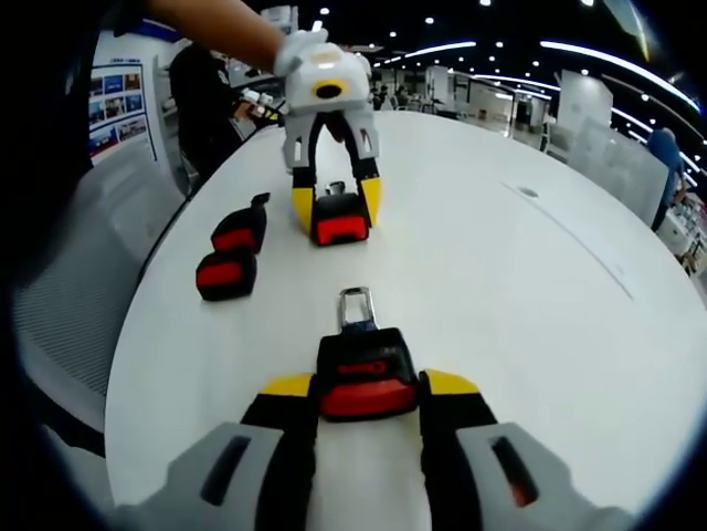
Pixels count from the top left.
Along the viewing direction, how far away is the surface at (x=299, y=293)? (in mm) Tell me briefly.
Somewhere near 179 millimetres.
What's the distance to the surface at (x=517, y=129) from the camera position? (in mm) Answer in a sentence.
I'd estimate 3840 millimetres.
Nearer to camera: the surface at (x=214, y=443), or the surface at (x=166, y=285)? Answer in a sentence.
The nearer one is the surface at (x=214, y=443).
How far back from the lens is the surface at (x=386, y=85)? (in mm) Tell me briefly.
Somewhere near 4553 millimetres.
Is the surface at (x=504, y=306) nearer than 90 millimetres to the camera or not?
no
